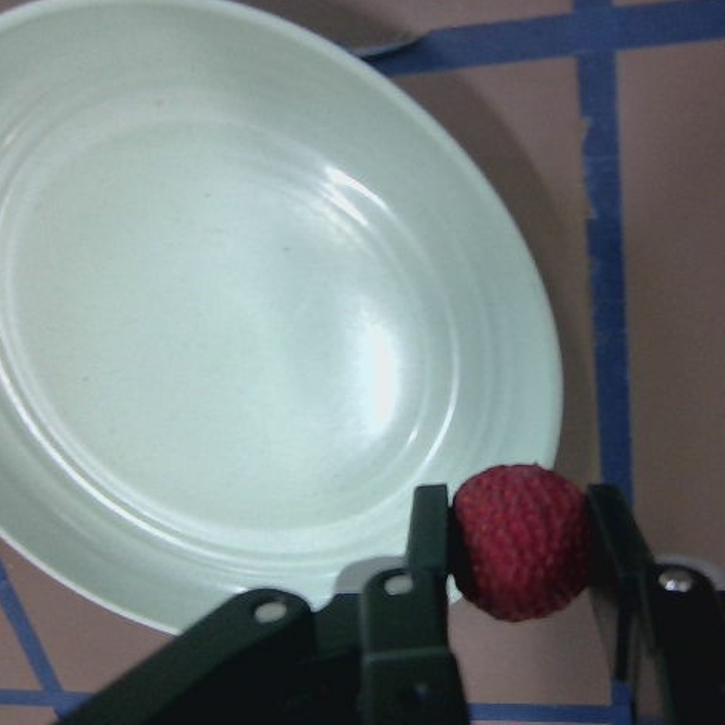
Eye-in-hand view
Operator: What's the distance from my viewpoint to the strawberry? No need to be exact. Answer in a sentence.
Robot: The distance between the camera and the strawberry comes out to 143 mm.
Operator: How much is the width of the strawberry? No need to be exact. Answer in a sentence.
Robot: Side to side, the width of the strawberry is about 26 mm.
